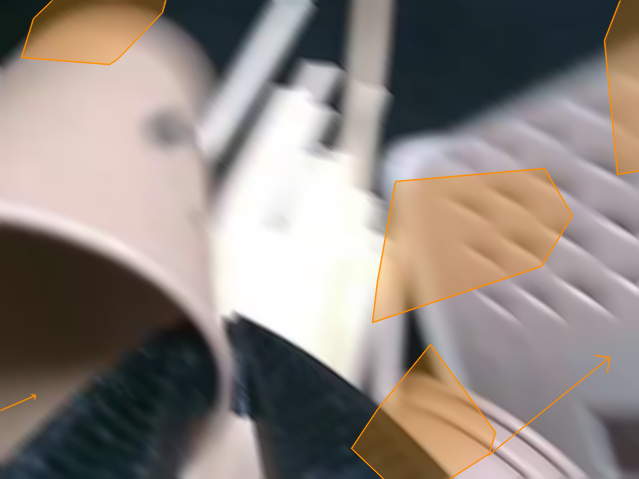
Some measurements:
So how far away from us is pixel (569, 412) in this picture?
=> Its depth is about 204 millimeters.
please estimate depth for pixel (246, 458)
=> Maybe 193 millimeters.
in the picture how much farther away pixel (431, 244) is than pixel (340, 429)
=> It's 135 millimeters deeper.
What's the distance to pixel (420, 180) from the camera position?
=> Depth: 239 millimeters.
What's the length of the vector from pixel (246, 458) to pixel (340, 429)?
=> Straight line: 101 millimeters.
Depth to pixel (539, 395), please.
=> 211 millimeters, roughly.
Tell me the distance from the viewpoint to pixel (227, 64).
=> It's roughly 218 millimeters from the lens.
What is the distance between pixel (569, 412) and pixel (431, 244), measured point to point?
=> My estimate is 72 millimeters.
